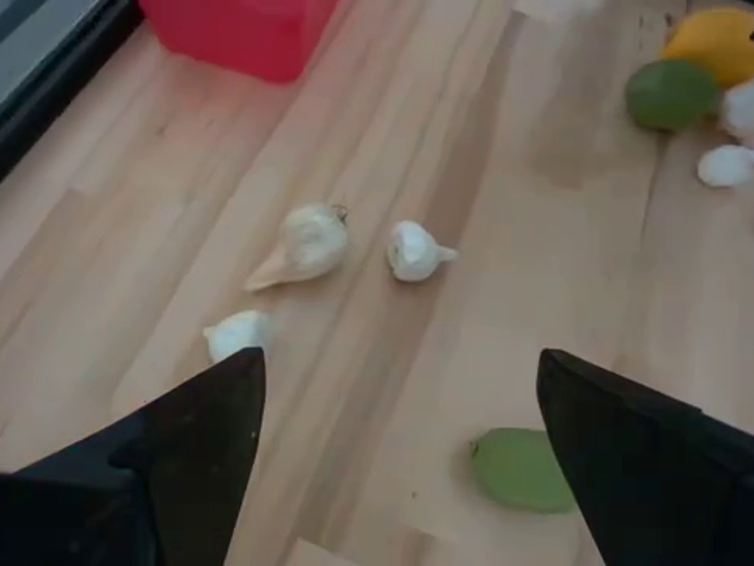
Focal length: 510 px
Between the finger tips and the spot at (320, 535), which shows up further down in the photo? The spot at (320, 535).
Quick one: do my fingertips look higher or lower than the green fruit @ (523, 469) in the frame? Higher.
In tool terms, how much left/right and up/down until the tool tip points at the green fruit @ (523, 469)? 6.5 centimeters right, 10.5 centimeters down.
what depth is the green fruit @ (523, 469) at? Approximately 23.7 centimeters.
